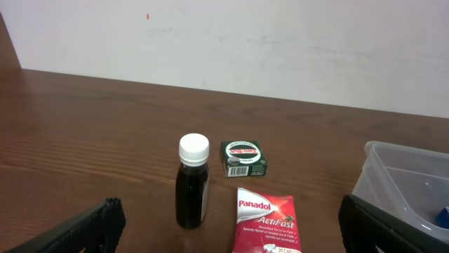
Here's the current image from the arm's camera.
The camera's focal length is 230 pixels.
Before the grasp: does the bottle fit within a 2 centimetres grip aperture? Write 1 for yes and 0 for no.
0

